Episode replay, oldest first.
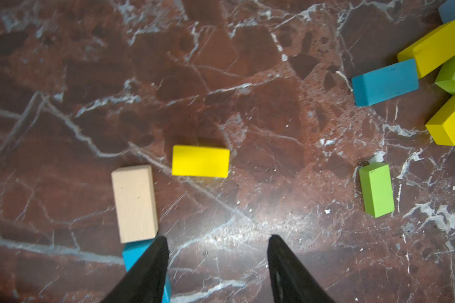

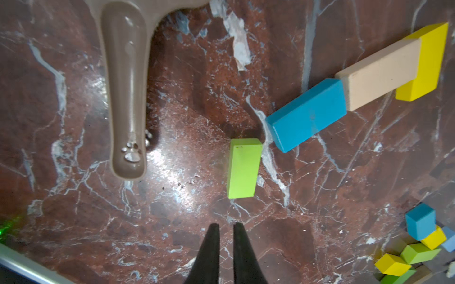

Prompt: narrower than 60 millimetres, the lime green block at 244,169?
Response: Yes.

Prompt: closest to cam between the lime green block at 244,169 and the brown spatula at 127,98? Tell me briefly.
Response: Pretty sure it's the brown spatula.

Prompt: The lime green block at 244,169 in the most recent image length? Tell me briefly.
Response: Estimated 52 millimetres.

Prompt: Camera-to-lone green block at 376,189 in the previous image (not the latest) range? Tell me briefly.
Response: Somewhere near 186 millimetres.

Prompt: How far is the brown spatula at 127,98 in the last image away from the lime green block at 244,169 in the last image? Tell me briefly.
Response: 94 millimetres or so.

